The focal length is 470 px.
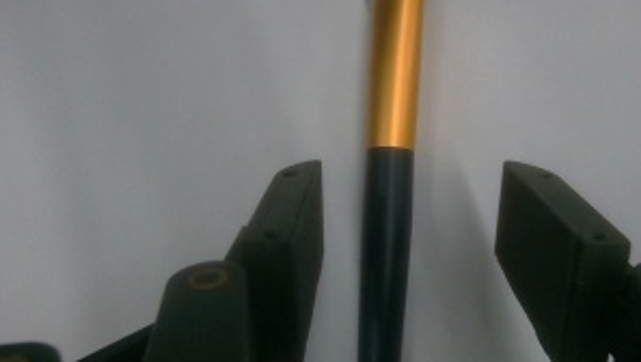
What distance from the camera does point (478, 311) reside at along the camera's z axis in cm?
11.8

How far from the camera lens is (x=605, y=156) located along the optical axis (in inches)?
4.72

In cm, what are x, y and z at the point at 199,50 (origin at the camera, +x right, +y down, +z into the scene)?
(-3.5, -3.9, 14.2)

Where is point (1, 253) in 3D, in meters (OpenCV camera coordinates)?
(-0.088, 0.020, 0.140)

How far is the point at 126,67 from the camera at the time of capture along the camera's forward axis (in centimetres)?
14.5

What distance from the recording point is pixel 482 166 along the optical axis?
4.89 inches

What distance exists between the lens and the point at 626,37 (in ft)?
0.408

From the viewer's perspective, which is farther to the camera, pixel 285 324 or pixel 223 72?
pixel 223 72

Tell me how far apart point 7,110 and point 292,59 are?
86mm

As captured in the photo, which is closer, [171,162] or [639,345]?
[639,345]

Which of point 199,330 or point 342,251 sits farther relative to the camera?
point 342,251

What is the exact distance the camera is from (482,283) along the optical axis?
0.391ft

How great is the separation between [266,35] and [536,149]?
0.276ft

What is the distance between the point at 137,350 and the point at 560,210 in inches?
2.62

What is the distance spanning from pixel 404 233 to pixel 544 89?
58mm

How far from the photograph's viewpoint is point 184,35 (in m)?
0.144

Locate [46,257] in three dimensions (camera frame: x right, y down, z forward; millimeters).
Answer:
(-75, 21, 138)

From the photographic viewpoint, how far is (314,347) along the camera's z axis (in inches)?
4.83

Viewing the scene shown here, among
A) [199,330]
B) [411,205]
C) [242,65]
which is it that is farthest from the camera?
[242,65]

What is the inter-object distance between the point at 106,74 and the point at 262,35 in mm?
48

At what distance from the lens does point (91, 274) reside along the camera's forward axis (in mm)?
135

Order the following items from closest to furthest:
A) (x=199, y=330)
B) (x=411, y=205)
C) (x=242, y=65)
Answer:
(x=199, y=330) < (x=411, y=205) < (x=242, y=65)

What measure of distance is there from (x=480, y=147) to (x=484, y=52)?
1.11 inches
